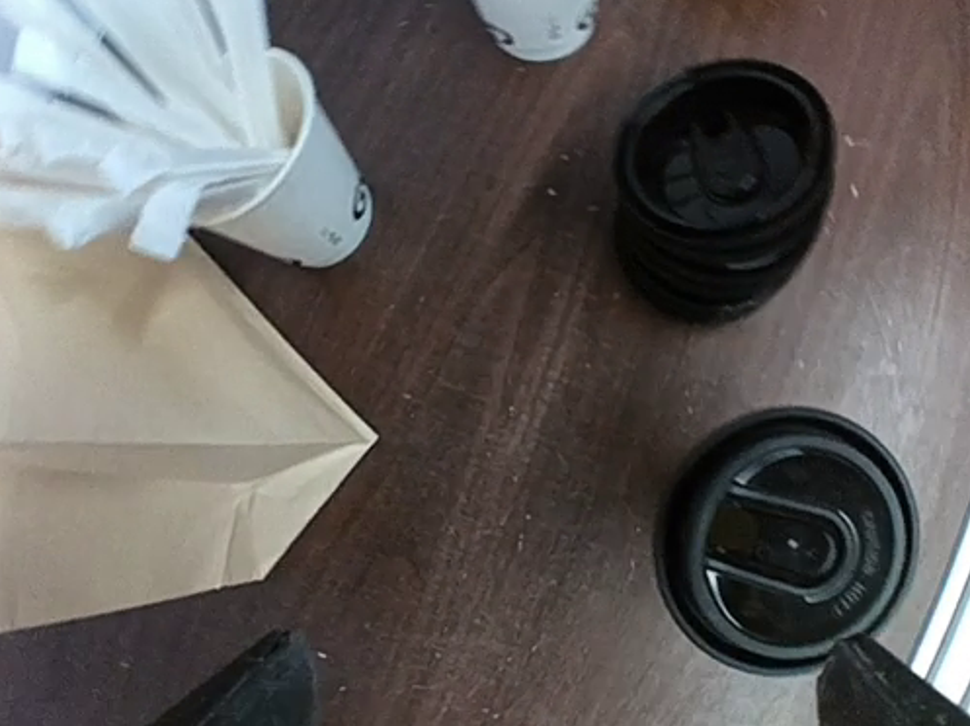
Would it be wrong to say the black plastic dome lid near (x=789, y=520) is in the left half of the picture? yes
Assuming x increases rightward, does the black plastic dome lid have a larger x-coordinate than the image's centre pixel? yes
